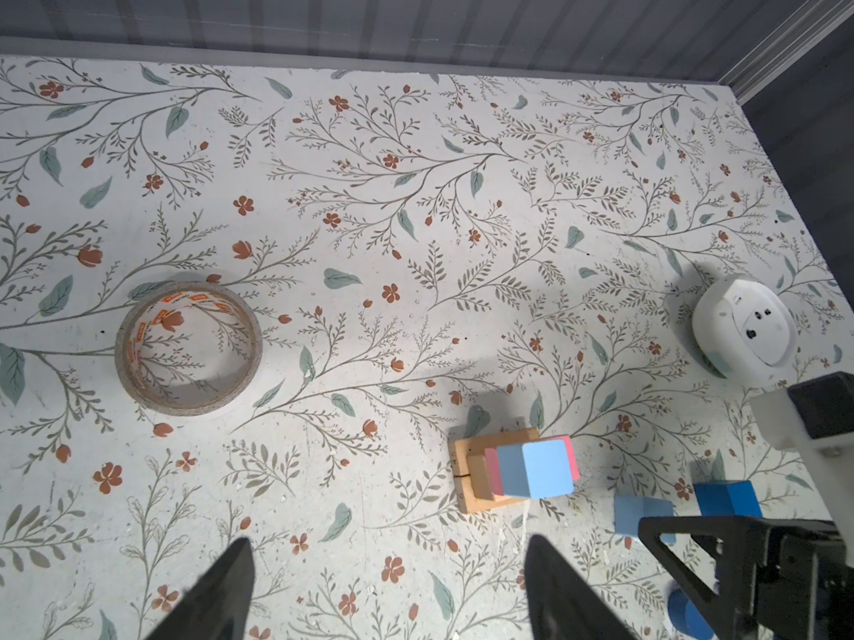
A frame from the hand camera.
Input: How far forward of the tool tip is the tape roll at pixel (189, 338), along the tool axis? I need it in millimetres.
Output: 194
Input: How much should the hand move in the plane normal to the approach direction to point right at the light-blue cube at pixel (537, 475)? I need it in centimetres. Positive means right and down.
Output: (8.9, 7.9)
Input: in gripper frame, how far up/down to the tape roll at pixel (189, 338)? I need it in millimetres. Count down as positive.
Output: 38
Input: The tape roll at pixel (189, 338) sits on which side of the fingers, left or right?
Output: left
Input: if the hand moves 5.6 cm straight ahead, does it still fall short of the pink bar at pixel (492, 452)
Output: yes
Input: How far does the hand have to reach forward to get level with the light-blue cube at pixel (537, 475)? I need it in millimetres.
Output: 104
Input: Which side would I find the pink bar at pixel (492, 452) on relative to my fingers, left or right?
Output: right
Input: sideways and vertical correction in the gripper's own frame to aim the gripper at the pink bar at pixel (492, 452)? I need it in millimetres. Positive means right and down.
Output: (72, 90)
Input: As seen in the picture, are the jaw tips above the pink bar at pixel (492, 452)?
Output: no
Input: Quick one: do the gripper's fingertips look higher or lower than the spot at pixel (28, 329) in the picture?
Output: lower
